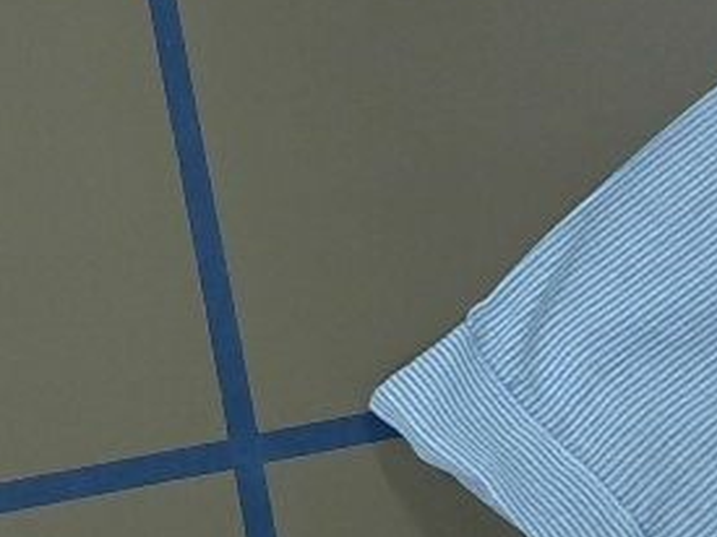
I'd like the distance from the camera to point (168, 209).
The depth is 41.5 cm.

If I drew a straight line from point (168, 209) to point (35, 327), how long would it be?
Somewhere around 6.1 cm.

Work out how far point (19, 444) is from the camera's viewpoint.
About 39.9 cm.

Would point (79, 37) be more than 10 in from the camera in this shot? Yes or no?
Yes

